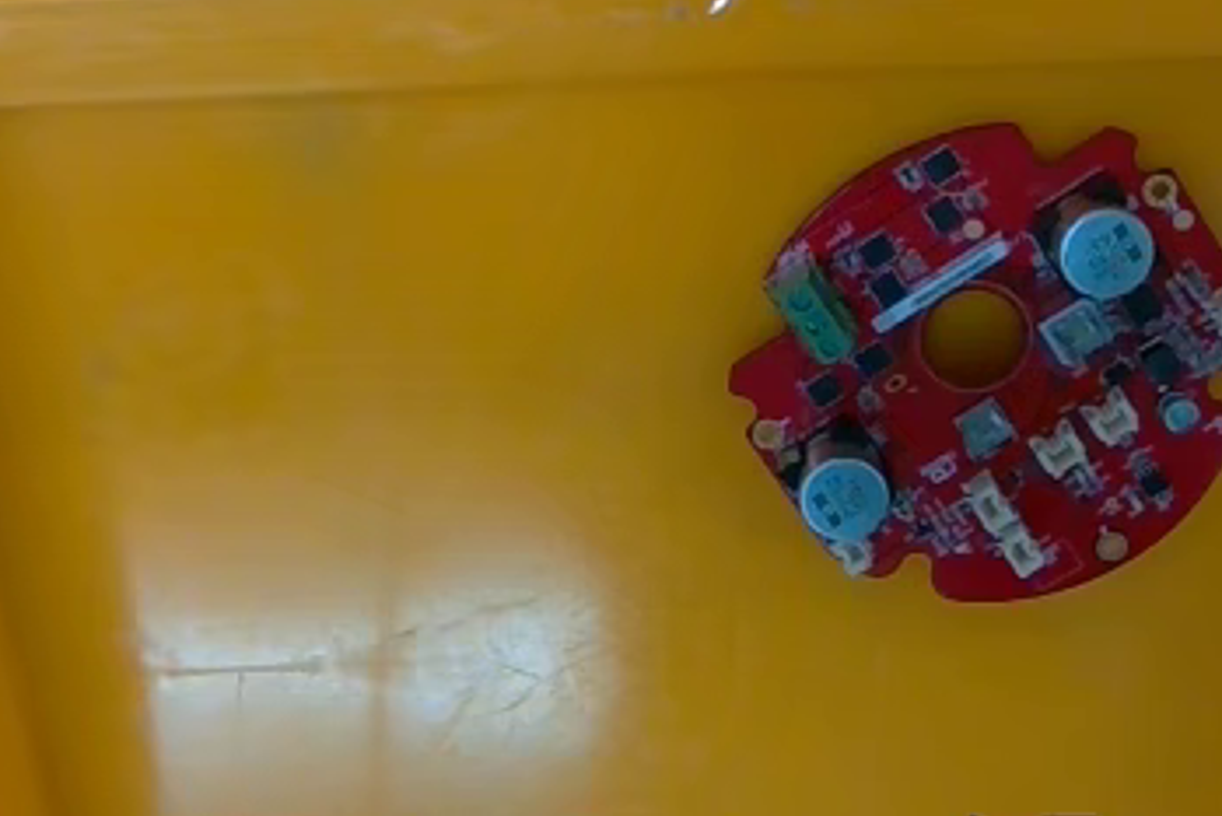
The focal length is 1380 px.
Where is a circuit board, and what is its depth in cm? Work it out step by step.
Position in the image: (1108, 418)
Opposite edges: (792, 502), (1206, 226)
Size in pixels = sqrt((1206 - 792)**2 + (502 - 226)**2) = 498 px
Physical size ~ 8.9 cm
Distance from the camera = focal length * physical size / size in pixels = 1380 * 8.9 / 498 = 24.7 cm
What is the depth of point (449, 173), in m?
0.248
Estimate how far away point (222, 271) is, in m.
0.253
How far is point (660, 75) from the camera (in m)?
0.177
